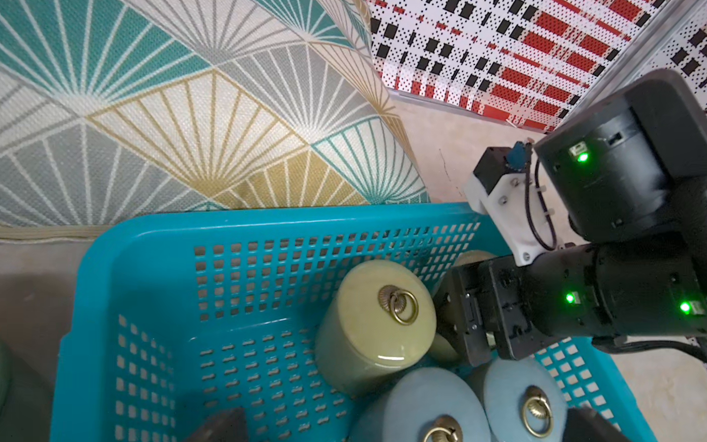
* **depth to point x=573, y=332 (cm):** 19.9
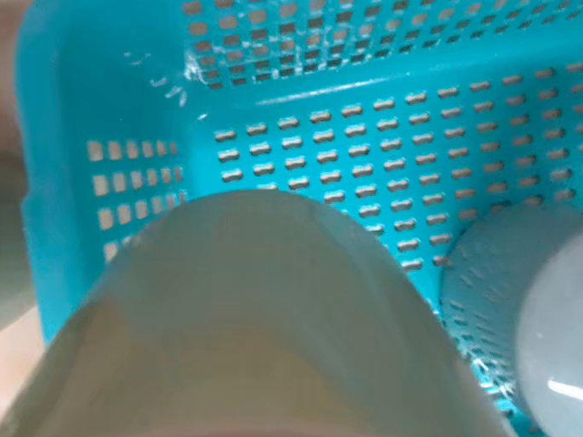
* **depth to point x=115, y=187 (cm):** 19.6
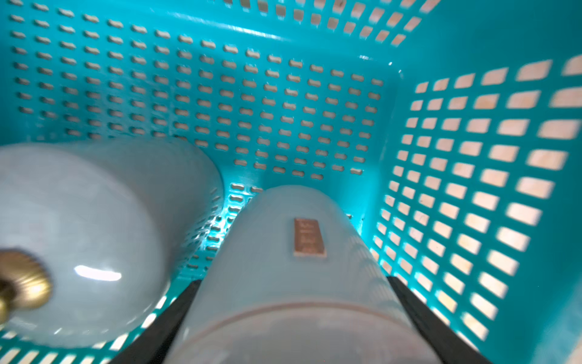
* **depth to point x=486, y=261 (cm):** 9.4
